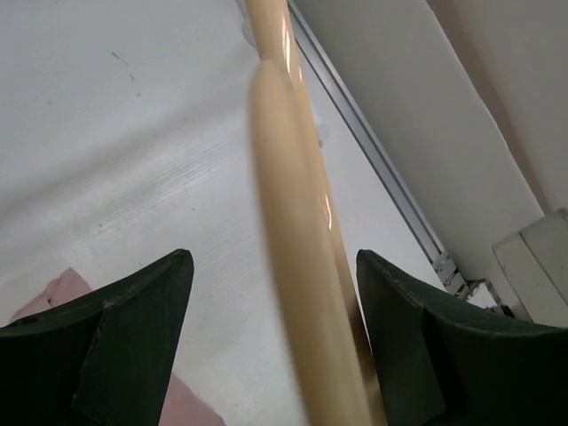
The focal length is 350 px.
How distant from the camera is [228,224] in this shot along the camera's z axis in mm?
434

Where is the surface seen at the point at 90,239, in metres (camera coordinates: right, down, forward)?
(-0.207, 0.022, 0.364)

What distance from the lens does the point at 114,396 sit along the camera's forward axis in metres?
0.083

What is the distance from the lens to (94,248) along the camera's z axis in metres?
0.364

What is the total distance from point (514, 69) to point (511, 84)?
0.019 m

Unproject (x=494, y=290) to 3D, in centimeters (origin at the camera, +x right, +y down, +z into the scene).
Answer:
(37.4, 13.0, 61.8)

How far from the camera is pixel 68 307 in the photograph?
0.279 ft

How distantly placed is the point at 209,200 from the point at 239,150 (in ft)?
0.267

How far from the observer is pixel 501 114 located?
495 millimetres

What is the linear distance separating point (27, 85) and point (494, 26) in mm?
572

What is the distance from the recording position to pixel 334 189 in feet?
1.700

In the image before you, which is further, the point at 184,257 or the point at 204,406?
the point at 204,406

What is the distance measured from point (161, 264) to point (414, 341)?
0.085 m

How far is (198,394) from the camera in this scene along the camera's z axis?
0.380m

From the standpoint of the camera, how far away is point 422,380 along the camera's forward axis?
0.080 metres

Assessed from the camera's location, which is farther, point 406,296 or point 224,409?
point 224,409

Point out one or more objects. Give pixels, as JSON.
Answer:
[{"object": "hanger", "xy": [293, 222]}]

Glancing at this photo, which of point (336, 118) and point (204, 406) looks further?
point (336, 118)
